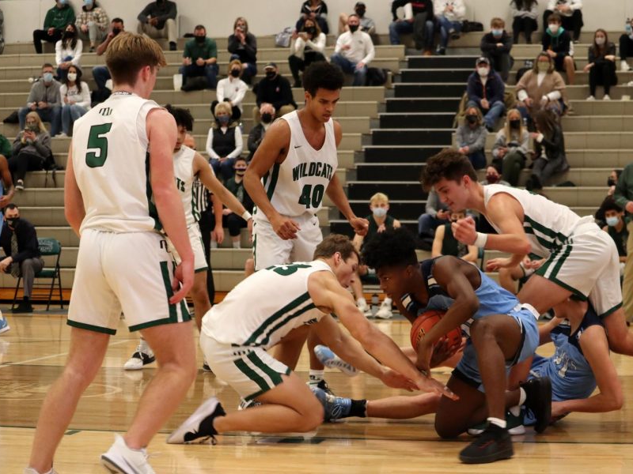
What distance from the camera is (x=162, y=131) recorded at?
340 centimetres

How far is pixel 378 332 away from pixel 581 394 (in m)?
1.52

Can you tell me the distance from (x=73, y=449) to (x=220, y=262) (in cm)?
843

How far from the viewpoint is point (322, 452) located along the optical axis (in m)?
4.20

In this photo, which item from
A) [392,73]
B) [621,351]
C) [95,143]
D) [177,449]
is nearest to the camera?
[95,143]

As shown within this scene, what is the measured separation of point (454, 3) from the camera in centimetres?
1666

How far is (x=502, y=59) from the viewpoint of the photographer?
1483 cm

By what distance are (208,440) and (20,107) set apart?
14007 mm

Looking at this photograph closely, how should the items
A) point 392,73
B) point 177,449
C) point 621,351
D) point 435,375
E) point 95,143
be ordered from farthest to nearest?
1. point 392,73
2. point 435,375
3. point 621,351
4. point 177,449
5. point 95,143

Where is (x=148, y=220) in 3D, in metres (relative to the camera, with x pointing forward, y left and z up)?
(3.40, 0.63, 0.06)

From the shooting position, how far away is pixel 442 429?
445 centimetres

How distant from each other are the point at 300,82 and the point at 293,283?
38.4 ft

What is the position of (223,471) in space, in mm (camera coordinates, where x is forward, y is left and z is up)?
(3825, 394, -994)

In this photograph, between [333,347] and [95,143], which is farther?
[333,347]

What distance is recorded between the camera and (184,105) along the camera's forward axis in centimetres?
1600

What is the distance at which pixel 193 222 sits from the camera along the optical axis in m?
6.83

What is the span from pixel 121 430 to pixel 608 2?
14.6 m

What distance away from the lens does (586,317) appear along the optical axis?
196 inches

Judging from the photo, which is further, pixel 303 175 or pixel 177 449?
pixel 303 175

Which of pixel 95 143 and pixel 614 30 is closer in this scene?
pixel 95 143

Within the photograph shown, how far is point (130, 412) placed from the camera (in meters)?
5.12

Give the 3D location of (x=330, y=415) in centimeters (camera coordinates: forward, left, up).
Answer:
(486, -7, -97)

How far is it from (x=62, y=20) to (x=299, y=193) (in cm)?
1471
